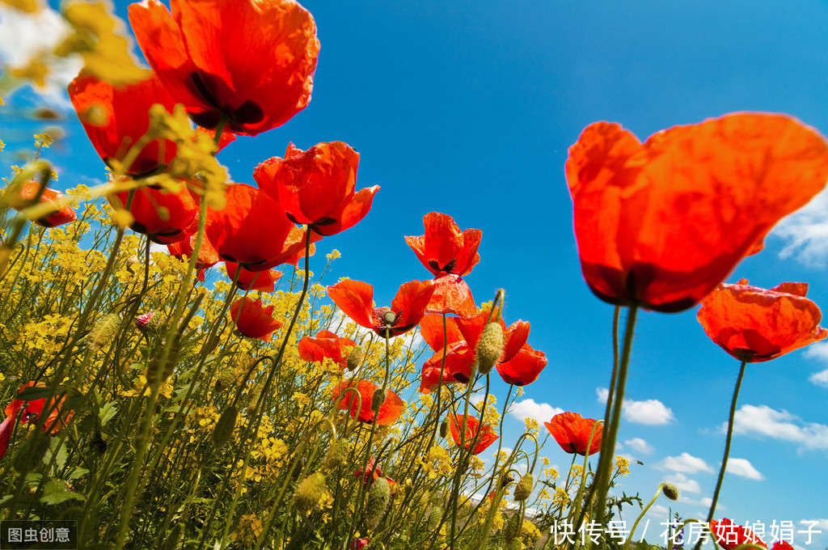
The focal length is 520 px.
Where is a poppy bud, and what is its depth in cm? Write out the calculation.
Location: (489, 347)
Opposite edges: (483, 374), (496, 323)
Span in the image = √((496 − 483)² + (374 − 323)²) = 53 px
Actual span ≈ 2.5 cm
Depth = focal length × actual span ÷ span in the image = 520 × 2.5 ÷ 53 = 24.5 cm
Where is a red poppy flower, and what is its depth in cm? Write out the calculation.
Location: (318, 186)
Opposite edges: (259, 165), (369, 206)
Span in the image = √((369 − 259)² + (206 − 165)²) = 117 px
Actual span ≈ 5.8 cm
Depth = focal length × actual span ÷ span in the image = 520 × 5.8 ÷ 117 = 25.8 cm
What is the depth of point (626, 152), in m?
0.158
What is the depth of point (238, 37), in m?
0.189
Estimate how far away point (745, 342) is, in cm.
29.3
